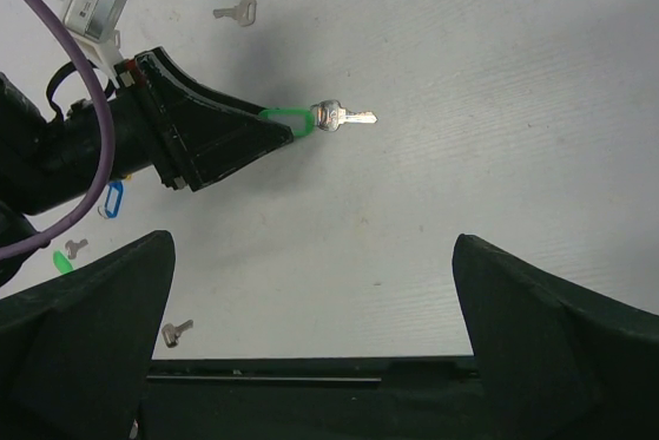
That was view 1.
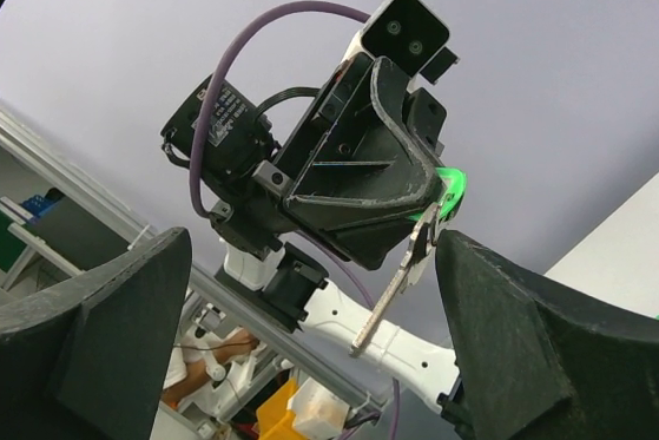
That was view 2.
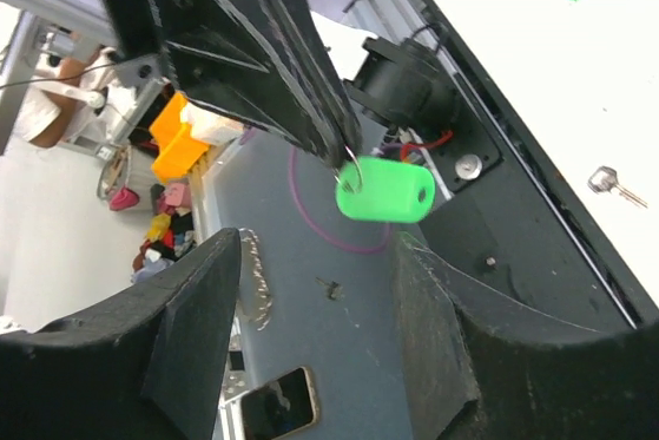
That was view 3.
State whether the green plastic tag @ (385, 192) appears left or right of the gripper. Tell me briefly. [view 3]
right
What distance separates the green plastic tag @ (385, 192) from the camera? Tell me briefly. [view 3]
Approximately 0.157 m.
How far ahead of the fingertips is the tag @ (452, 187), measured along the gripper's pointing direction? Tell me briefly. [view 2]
0.016 m from the fingertips.
